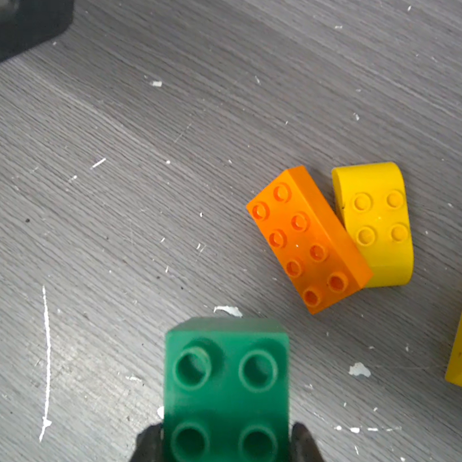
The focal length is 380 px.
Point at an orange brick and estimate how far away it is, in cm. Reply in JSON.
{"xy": [323, 262], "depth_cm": 18.2}
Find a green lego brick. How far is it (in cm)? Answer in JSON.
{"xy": [224, 391], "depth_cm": 9.2}
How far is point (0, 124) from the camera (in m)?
0.24
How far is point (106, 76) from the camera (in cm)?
23.6
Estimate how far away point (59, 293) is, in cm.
22.1
